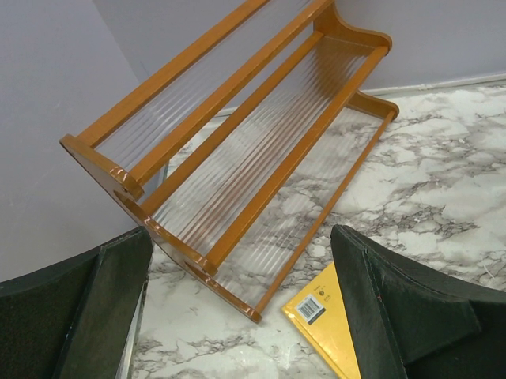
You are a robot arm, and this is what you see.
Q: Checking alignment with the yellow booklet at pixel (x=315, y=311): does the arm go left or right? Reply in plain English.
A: Compared with the jaws, the yellow booklet at pixel (x=315, y=311) is off to the right.
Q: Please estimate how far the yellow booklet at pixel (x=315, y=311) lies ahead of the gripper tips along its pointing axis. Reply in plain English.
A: Looking down the gripper's axis, the fingertips are behind the yellow booklet at pixel (x=315, y=311) by 7.2 centimeters.
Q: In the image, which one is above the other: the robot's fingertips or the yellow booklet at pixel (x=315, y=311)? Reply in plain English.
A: The robot's fingertips appear above the yellow booklet at pixel (x=315, y=311) in the image.
